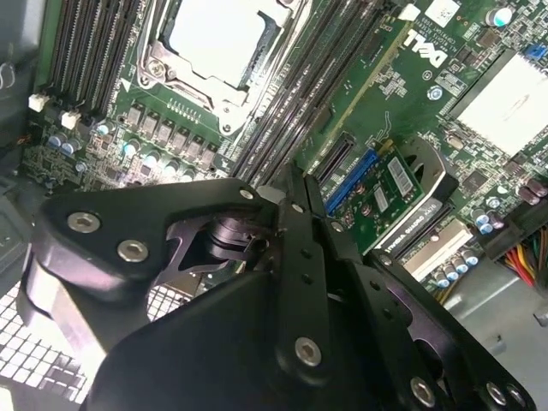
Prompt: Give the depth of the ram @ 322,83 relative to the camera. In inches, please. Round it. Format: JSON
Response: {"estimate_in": 8}

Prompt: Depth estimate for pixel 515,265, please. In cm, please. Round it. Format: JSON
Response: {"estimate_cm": 21}

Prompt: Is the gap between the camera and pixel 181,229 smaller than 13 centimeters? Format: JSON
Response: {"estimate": true}

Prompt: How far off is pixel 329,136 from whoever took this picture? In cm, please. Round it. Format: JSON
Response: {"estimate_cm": 21}

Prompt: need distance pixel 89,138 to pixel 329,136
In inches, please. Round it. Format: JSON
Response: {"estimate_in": 6}

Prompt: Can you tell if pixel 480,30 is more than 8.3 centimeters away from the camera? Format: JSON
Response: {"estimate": true}

